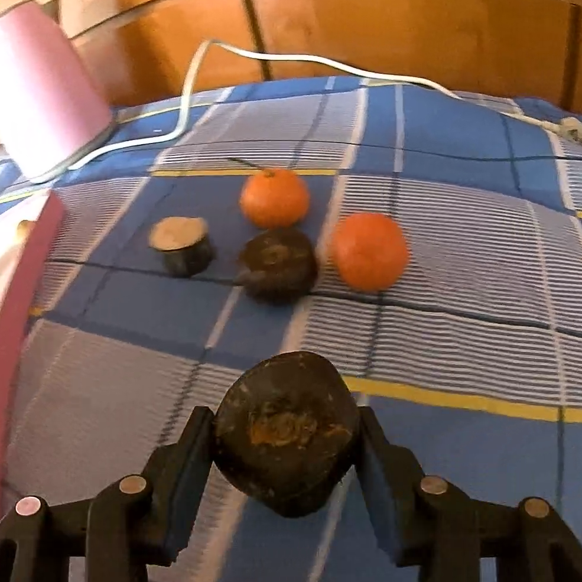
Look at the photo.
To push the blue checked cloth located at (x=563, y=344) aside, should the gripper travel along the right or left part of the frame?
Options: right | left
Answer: right
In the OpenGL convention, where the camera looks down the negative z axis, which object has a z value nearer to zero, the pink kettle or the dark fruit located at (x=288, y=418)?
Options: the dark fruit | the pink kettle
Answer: the dark fruit
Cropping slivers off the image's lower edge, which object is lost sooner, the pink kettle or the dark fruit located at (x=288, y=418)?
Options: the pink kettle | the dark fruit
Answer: the dark fruit
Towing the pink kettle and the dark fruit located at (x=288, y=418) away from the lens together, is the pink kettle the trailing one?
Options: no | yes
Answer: no
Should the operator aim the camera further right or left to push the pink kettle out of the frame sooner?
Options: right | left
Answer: right
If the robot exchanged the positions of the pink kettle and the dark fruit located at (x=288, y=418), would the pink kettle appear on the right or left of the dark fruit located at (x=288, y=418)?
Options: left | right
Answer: right
